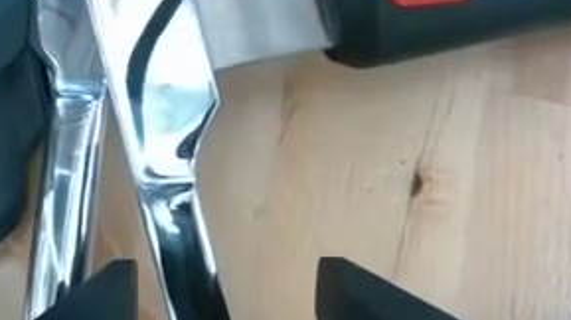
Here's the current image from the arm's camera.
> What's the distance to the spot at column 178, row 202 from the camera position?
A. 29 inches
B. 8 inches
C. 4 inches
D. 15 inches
C
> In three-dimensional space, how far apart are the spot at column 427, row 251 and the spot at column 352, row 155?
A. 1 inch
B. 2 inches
A
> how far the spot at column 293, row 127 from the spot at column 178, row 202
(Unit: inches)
2 inches.
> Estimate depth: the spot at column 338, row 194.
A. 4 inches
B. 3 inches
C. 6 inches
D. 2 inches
C
